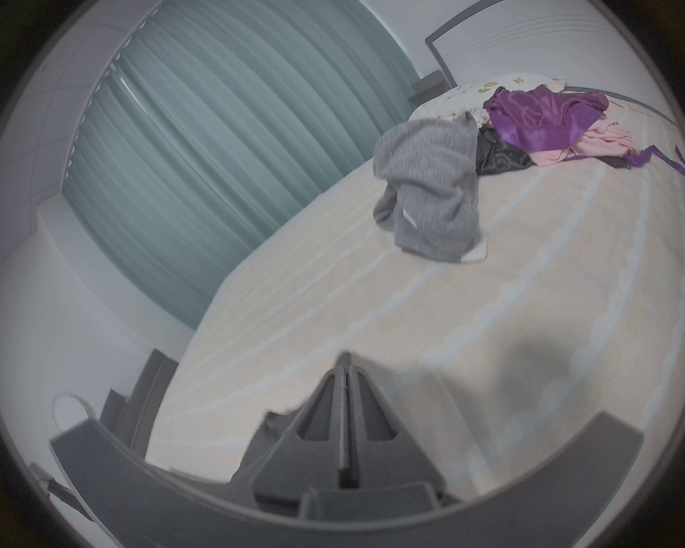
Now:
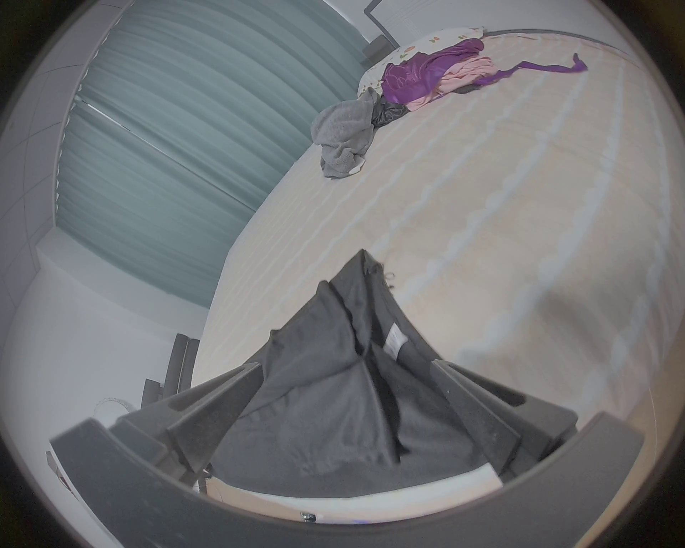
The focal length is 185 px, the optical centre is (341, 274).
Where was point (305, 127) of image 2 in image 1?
[338, 157]
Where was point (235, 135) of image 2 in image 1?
[258, 150]
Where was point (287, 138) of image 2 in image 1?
[315, 166]
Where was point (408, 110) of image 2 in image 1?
[533, 163]
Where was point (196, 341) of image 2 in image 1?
[174, 363]
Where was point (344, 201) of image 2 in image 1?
[465, 339]
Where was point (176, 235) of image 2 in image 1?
[173, 244]
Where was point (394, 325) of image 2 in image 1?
out of view
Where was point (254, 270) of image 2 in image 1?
[239, 357]
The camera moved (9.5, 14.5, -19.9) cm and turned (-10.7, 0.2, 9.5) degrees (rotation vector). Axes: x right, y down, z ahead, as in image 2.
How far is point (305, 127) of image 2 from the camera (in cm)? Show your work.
Match in image 1: (338, 157)
Lens distortion: too large to triangulate
Estimated depth ≈ 115.5 cm
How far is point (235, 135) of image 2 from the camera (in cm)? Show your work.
Match in image 1: (258, 150)
Lens distortion: too large to triangulate
Estimated depth ≈ 103.6 cm
